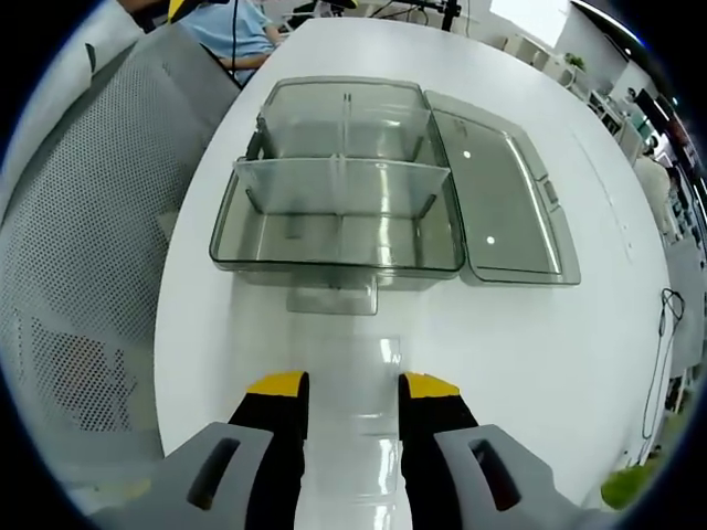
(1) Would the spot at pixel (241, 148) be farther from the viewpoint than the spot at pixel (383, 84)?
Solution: yes
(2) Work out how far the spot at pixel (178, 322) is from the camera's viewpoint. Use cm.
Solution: It's roughly 12.3 cm from the lens.
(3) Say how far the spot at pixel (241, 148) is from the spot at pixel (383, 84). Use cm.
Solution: About 13.1 cm, straight-line.
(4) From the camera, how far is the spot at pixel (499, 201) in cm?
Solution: Roughly 13.2 cm from the viewpoint.
